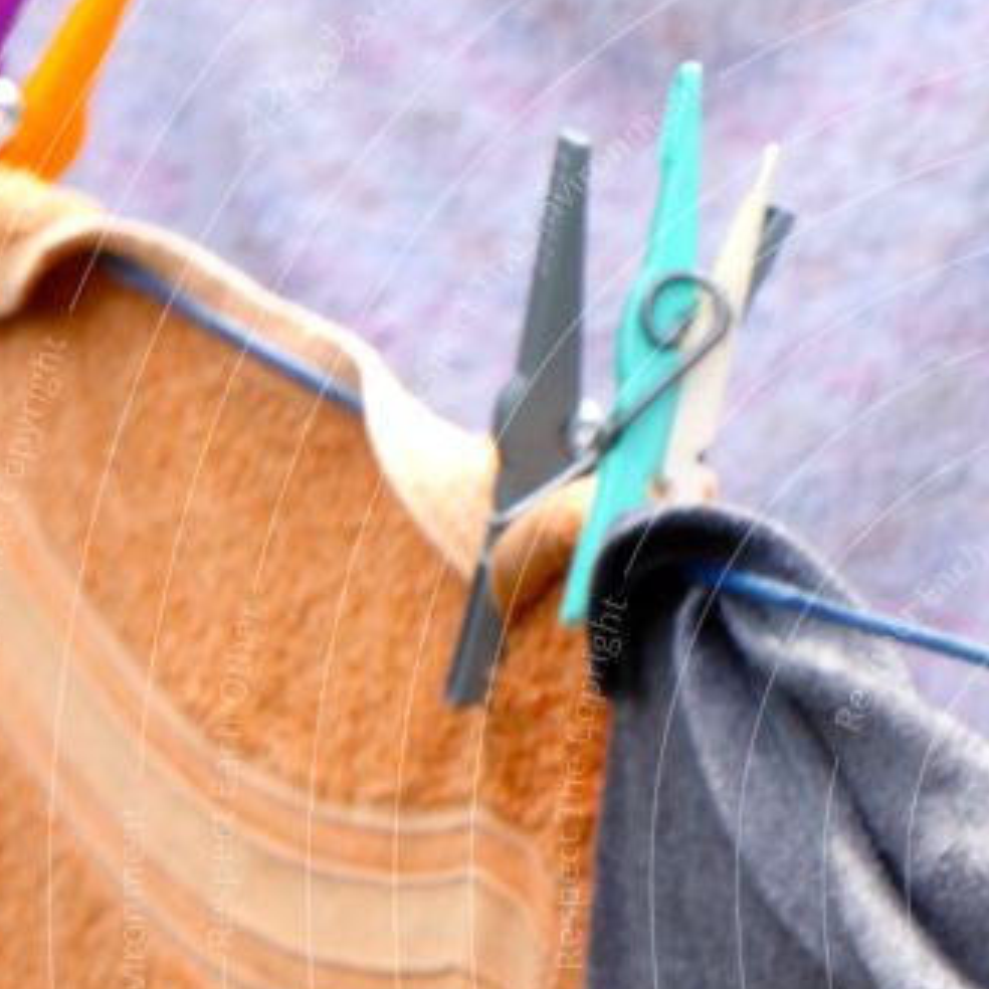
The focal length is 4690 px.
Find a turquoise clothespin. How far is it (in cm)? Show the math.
Location: (646, 342)
Edges: (586, 613), (695, 64)
Apparent span = sqrt((695 - 586)^2 + (613 - 64)^2) = 560 px
Physical span ≈ 7.2 cm
Depth = focal length * physical span / apparent span = 4690 * 7.2 / 560 = 60.3 cm
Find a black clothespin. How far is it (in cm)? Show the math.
Location: (532, 402)
Edges: (471, 704), (586, 137)
Apparent span = sqrt((586 - 471)^2 + (704 - 137)^2) = 579 px
Physical span ≈ 7.4 cm
Depth = focal length * physical span / apparent span = 4690 * 7.4 / 579 = 59.9 cm
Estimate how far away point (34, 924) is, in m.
0.65
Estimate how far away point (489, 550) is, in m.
0.61
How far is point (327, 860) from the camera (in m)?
0.64
